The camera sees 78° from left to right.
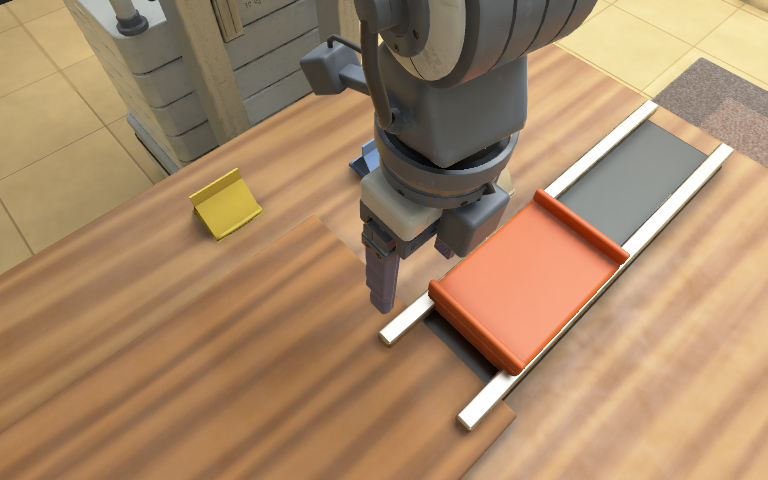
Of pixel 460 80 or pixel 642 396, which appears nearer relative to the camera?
pixel 460 80

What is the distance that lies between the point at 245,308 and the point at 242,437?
0.11m

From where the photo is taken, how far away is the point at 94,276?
451 mm

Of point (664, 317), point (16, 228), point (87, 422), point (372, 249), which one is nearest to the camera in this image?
point (372, 249)

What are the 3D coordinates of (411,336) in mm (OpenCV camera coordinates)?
(23, 82, 405)

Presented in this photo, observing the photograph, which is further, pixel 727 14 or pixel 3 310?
pixel 727 14

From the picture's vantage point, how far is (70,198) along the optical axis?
138.9cm

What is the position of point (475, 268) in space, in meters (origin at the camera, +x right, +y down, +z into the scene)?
(0.081, 0.025, 0.419)

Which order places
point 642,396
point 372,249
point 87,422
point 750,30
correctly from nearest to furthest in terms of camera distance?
1. point 372,249
2. point 87,422
3. point 642,396
4. point 750,30

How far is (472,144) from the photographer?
204 millimetres

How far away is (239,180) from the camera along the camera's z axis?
0.47 m

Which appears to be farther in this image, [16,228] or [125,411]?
[16,228]

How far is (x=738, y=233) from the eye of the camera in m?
0.48

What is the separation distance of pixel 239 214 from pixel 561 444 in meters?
0.36

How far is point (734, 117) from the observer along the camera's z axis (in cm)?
152.9

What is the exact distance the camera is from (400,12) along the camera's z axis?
150 millimetres

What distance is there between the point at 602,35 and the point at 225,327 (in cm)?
189.4

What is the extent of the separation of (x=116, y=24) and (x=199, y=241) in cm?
58.0

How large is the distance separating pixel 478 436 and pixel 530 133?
346 millimetres

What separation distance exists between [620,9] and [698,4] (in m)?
0.33

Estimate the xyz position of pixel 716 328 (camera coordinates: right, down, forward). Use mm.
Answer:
(299, 80, 427)

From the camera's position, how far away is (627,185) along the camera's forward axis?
1.628 ft

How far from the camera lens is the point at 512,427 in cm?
38.2
